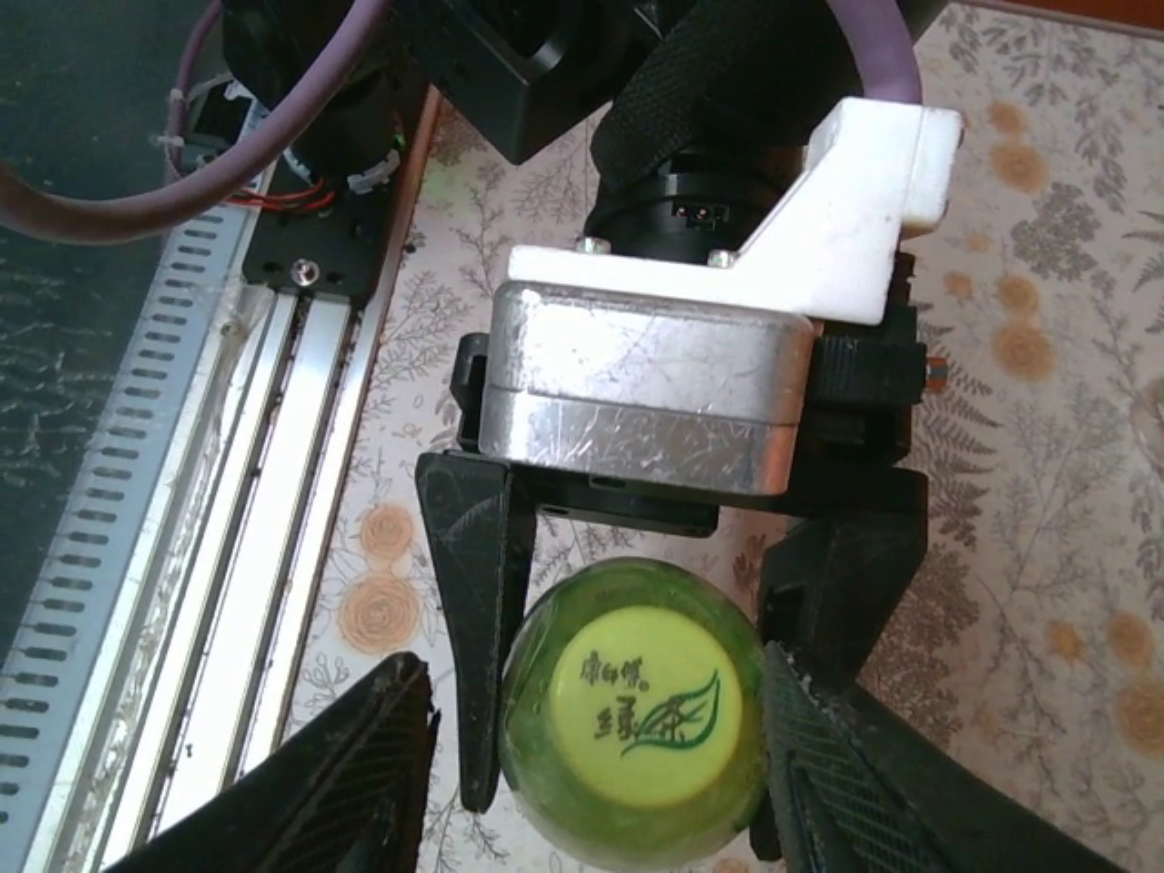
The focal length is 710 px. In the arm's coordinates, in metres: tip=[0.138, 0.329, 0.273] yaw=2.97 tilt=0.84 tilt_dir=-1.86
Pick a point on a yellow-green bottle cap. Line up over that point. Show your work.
Yellow-green bottle cap: at (644, 690)
Where the gripper would land: (589, 683)
Offset right in the picture ≈ 0.008 m
Offset up in the picture ≈ -0.001 m
Picture right, in the arm's axes = (cos(yaw), sin(yaw)) = (cos(2.97), sin(2.97)) = (-0.985, 0.171)
Picture up, in the arm's axes = (-sin(yaw), cos(yaw)) = (-0.171, -0.985)
Move = offset right × picture right + offset up × picture up = 0.008 × (-0.985, 0.171) + (-0.001) × (-0.171, -0.985) = (-0.008, 0.002) m
New position = tip + move = (0.138, 0.329) + (-0.008, 0.002) = (0.130, 0.331) m
Distance to move = √((-0.008)² + 0.002²) = 0.008 m
Lined up to begin with (within 0.02 m)? 0.008 < 0.02, so yes
